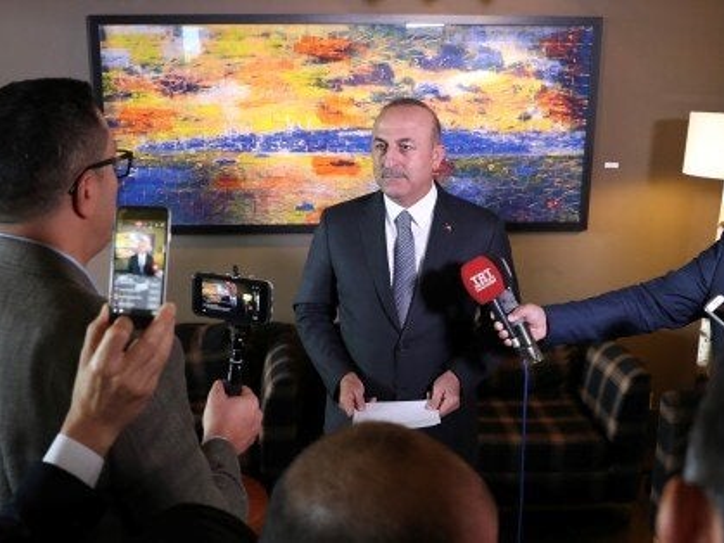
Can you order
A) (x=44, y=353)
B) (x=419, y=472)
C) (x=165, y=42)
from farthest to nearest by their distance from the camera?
1. (x=165, y=42)
2. (x=44, y=353)
3. (x=419, y=472)

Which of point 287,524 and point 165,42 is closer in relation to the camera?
point 287,524

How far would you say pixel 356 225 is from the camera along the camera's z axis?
6.88 feet

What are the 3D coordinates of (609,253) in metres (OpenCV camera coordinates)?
(1.33, -0.10, 3.77)

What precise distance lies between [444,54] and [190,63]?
1223mm

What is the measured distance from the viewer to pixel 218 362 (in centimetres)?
342

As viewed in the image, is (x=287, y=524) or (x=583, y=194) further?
(x=583, y=194)

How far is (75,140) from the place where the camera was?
103cm

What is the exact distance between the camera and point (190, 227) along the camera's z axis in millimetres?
3602

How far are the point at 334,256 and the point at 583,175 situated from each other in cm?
199

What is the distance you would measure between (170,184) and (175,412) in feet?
9.08

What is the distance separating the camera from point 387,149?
6.73 feet

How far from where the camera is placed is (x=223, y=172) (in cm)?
356

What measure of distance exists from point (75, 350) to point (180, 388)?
0.51 feet

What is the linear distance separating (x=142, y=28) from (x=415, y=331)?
2.24m

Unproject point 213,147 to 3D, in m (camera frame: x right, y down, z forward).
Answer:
(-0.73, -0.61, 3.53)

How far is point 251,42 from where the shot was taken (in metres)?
3.41

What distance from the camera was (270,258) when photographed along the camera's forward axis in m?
3.68

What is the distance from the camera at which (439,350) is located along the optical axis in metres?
2.03

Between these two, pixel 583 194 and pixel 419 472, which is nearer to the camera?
pixel 419 472

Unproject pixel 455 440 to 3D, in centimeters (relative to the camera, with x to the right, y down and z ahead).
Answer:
(27, 49, 204)

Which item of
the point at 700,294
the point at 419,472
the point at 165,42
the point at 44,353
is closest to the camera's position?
the point at 419,472

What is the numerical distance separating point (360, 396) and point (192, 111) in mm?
2092
